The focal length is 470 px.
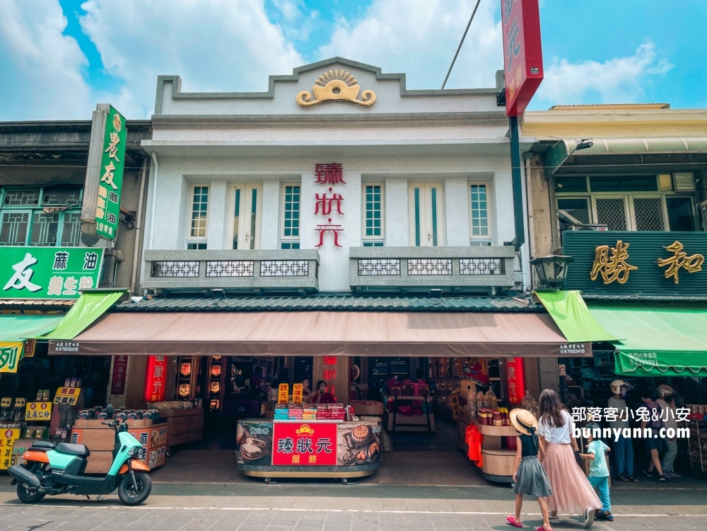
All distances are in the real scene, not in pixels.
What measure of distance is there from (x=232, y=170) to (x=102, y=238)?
3.60m

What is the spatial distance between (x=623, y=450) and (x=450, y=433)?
4.92 metres

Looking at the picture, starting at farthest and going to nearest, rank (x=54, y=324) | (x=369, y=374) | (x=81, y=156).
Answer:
1. (x=369, y=374)
2. (x=81, y=156)
3. (x=54, y=324)

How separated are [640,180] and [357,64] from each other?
811cm

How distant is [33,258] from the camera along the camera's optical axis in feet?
36.9

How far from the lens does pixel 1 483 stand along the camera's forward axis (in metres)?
8.96

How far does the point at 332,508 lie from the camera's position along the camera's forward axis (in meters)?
7.38

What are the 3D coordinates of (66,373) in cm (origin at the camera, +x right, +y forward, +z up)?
(-717, 1160, -269)

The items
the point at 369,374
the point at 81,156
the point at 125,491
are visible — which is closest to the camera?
the point at 125,491

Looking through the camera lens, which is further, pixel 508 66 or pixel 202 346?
pixel 508 66

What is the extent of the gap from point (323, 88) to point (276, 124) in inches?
63.9

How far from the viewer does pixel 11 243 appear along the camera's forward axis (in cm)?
1223

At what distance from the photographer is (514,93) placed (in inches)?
421

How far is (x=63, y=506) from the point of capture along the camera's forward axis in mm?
7500

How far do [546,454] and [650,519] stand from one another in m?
1.92

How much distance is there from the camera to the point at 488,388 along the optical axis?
12.4 metres

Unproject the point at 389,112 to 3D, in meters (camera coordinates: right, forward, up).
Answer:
(0.95, 12.16, 4.00)

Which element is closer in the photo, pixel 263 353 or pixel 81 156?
pixel 263 353

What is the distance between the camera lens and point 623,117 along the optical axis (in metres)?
12.1

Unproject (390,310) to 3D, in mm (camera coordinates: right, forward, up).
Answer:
(785, 9836, -949)

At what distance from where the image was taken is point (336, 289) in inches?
450

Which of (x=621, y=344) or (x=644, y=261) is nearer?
(x=621, y=344)

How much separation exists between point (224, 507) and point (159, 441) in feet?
11.0
